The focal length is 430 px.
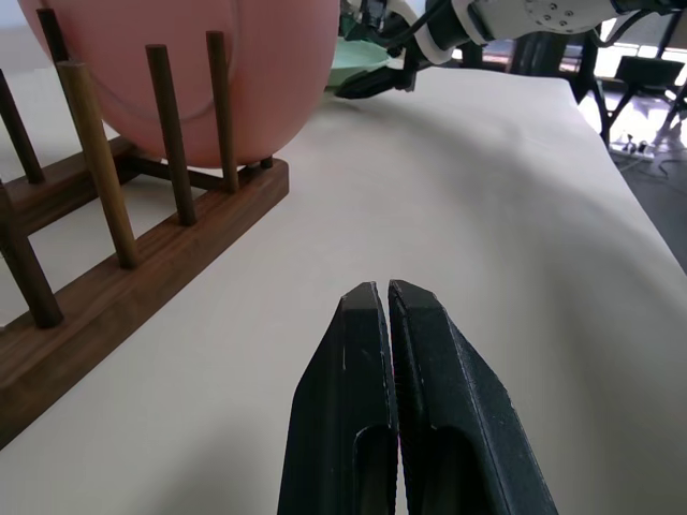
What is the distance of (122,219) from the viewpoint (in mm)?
183

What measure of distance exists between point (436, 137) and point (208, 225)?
241mm

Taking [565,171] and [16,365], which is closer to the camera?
[16,365]

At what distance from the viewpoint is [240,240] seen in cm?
23.7

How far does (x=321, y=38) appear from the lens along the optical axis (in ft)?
0.691

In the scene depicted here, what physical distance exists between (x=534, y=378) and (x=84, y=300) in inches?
7.34

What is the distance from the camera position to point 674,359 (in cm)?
18.3

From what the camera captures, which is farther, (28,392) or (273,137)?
(273,137)

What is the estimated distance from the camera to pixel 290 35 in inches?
8.01

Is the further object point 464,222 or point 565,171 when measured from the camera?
point 565,171

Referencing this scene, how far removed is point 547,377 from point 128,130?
0.276m

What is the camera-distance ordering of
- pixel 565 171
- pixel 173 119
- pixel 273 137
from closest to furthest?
pixel 173 119 → pixel 273 137 → pixel 565 171

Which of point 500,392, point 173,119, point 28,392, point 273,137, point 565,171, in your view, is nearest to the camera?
point 500,392

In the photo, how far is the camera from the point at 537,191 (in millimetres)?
310

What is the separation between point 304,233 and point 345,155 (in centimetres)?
12.1

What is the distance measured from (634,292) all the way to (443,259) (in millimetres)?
101

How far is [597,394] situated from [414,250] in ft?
0.366

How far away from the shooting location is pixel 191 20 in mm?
208

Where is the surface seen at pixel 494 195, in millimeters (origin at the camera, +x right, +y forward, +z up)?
(108, 300, 44)

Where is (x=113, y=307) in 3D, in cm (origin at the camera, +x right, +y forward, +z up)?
(-9.5, 17.5, -2.0)

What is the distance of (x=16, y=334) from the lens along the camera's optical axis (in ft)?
0.505

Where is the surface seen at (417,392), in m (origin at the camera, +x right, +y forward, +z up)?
(0.011, 0.064, -0.020)

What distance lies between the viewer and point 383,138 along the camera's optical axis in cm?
37.5
